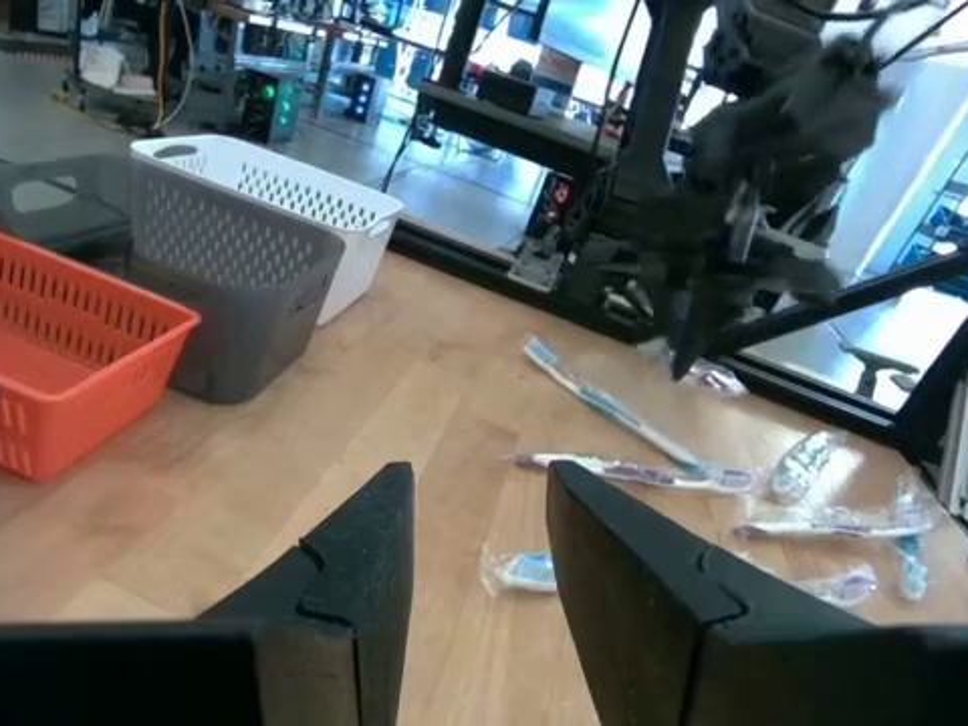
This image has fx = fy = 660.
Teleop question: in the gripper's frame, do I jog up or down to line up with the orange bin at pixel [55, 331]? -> down
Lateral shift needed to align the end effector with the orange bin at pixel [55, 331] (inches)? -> left by 8.5
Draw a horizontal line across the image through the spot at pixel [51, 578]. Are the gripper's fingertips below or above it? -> above
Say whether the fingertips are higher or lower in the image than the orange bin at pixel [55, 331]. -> lower
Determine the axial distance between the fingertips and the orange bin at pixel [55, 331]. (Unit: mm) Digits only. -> 255
